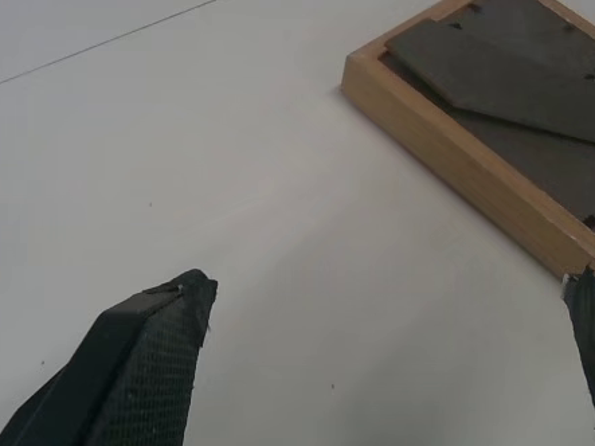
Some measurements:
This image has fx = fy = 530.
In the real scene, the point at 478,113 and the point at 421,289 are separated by 7.6 cm, point to point.
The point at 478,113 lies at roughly 21.0 cm from the camera.
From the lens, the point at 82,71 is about 23.8 cm away.
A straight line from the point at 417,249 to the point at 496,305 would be 3.6 cm long.
